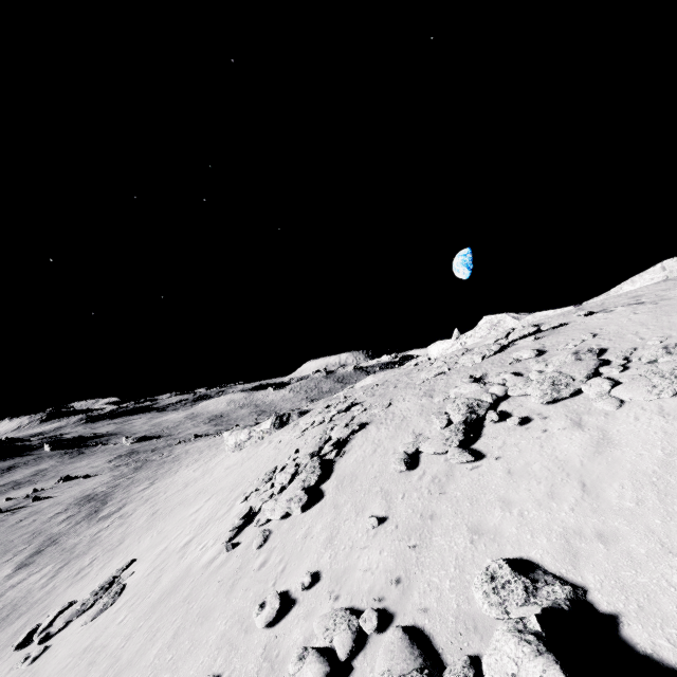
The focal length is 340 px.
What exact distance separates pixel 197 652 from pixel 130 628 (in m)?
5.47

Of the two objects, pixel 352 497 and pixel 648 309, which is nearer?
pixel 352 497

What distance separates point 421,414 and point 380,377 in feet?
71.0

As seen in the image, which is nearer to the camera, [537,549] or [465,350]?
[537,549]

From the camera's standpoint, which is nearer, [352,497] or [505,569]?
[505,569]

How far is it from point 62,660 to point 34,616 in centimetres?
826

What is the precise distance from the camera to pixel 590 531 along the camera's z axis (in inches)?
296

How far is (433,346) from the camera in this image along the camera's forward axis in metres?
34.2

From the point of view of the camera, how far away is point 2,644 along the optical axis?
1702 centimetres

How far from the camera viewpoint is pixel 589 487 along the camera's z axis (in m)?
8.47

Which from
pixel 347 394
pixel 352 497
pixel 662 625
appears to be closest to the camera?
pixel 662 625

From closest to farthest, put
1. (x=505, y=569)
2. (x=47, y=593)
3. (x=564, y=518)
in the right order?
(x=505, y=569), (x=564, y=518), (x=47, y=593)

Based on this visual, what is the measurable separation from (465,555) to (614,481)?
405cm

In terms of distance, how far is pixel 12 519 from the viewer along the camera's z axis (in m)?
39.1

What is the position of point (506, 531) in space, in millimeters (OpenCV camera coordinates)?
(4202, 4839, 8484)

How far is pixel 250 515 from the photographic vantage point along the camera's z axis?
16.4m

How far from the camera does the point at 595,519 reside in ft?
25.2

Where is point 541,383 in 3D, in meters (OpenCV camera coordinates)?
(7.56, 1.68, 12.64)

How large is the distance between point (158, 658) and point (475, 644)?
991cm

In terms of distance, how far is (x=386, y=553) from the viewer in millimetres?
9648

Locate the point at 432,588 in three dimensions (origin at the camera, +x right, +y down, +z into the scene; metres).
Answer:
(2.24, 5.98, 8.09)

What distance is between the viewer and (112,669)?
37.3 ft

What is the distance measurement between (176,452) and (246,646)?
62447 mm
